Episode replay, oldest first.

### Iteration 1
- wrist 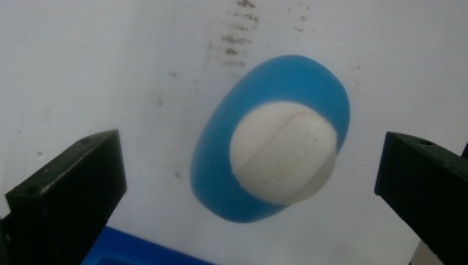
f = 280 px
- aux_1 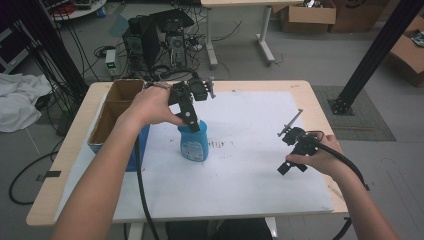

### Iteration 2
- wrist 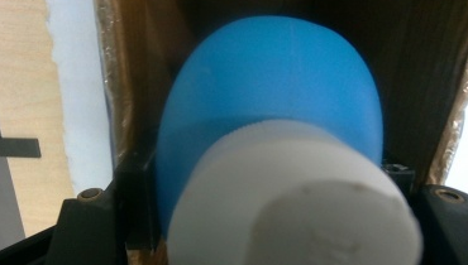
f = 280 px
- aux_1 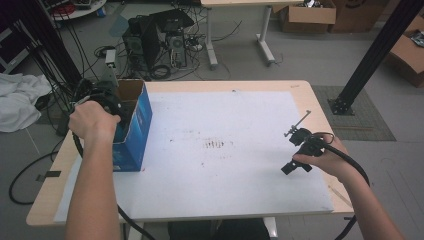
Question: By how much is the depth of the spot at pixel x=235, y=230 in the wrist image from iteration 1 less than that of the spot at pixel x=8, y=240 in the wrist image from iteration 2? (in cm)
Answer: 79 centimeters

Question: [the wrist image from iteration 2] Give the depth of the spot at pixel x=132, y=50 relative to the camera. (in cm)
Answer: About 8 centimeters

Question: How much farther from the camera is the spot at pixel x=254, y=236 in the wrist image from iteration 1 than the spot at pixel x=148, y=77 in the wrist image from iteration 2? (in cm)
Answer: 21 centimeters

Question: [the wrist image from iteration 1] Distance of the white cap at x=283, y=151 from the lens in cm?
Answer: About 8 centimeters

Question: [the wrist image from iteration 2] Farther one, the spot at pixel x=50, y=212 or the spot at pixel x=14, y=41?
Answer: The spot at pixel x=50, y=212

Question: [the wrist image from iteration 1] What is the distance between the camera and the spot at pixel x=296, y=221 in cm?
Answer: About 29 centimeters

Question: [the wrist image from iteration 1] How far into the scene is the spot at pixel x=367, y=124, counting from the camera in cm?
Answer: About 27 centimeters

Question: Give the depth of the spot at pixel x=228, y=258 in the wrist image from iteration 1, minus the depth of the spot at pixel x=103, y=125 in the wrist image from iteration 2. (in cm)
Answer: 5 centimeters

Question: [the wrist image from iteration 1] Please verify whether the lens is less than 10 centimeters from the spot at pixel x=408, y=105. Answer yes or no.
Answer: No

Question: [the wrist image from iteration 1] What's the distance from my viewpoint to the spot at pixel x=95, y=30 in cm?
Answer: About 26 centimeters

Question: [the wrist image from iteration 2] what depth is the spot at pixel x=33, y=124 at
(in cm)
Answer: About 27 centimeters

